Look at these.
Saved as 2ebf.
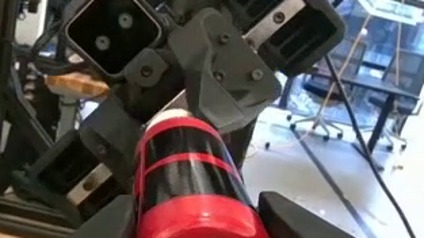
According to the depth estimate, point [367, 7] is 4.86 m from the camera.
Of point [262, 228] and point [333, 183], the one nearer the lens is point [262, 228].
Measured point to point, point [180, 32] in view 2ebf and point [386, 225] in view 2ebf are 3.47 m apart.
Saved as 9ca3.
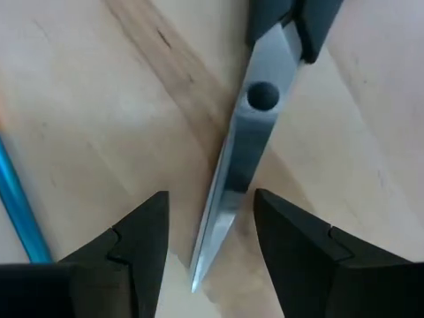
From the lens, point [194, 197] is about 0.11 m away.
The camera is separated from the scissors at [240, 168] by 0.10 m.
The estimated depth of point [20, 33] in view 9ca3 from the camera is 0.09 m.
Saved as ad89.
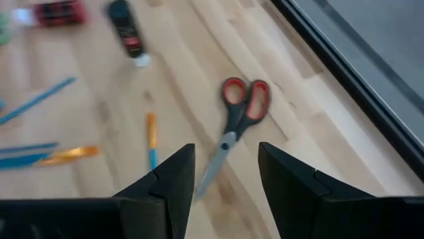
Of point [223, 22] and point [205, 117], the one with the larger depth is point [223, 22].
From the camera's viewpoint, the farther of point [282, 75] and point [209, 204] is point [282, 75].
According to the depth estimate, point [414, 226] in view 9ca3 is 0.12 m from the camera.
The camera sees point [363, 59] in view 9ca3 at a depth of 0.10 m.
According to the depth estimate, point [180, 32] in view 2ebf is 0.22 m from the camera.
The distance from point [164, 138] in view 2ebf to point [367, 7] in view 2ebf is 5.13 m.
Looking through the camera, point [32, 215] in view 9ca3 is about 0.11 m away.
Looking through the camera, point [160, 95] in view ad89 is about 0.32 m away.
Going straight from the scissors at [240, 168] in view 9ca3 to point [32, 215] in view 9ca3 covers 0.08 m.
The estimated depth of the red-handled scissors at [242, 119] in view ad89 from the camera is 0.30 m.
